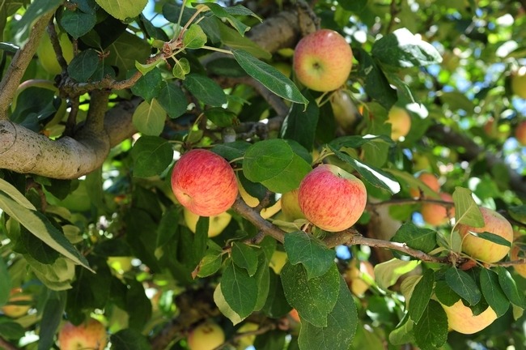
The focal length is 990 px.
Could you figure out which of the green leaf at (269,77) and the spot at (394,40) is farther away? The spot at (394,40), I'd say.
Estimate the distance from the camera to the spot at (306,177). Around 1017 mm.
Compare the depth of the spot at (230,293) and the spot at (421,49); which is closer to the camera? The spot at (230,293) is nearer.
